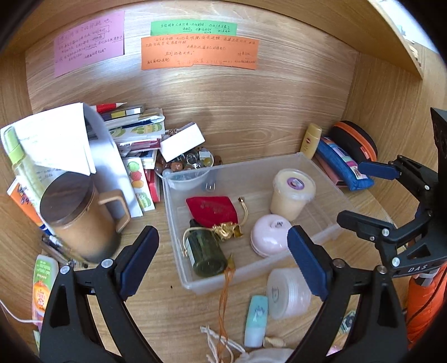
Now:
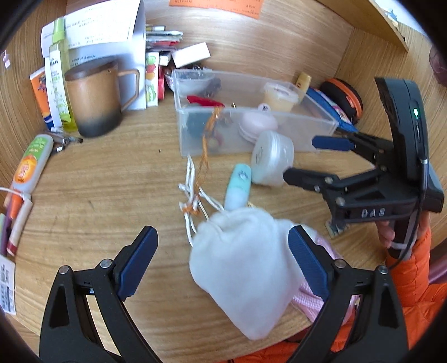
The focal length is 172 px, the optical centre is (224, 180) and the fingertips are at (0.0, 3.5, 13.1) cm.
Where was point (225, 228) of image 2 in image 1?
out of view
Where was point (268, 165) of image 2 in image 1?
[286, 310]
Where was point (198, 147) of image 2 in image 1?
[210, 287]
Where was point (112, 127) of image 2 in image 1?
[113, 250]
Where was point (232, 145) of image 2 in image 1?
[245, 267]
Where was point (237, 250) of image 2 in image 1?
out of view
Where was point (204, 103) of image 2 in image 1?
[206, 212]
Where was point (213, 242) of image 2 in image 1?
out of view
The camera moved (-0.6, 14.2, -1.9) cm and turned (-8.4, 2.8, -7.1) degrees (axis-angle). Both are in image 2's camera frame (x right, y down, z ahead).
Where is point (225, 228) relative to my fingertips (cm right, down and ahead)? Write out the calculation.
Match in image 1: out of view, so can't triangulate
Estimated depth ≈ 12.4 cm
Right of the camera = (x - centre x) · depth / focal length = (225 - 224) · 12.4 / 172 = 0.1 cm
Down from the camera = (y - centre y) · depth / focal length = (228 - 180) · 12.4 / 172 = 3.5 cm
Offset = (right, down, depth) - fingertips = (0.1, 3.5, 12.4) - (0.0, 3.5, 13.1) = (0.1, 0.0, -0.7) cm
Between the fingers? yes
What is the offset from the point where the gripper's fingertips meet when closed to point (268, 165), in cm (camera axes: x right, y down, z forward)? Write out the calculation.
Match in image 1: (286, 310)
Lens distortion: too large to triangulate
Estimated depth ≈ 17.6 cm
Right of the camera ≈ 4.6 cm
Down from the camera ≈ -1.7 cm
Offset = (right, down, depth) - fingertips = (4.6, -1.7, 17.6) - (0.0, 3.5, 13.1) = (4.6, -5.2, 4.5) cm
Between the fingers? no
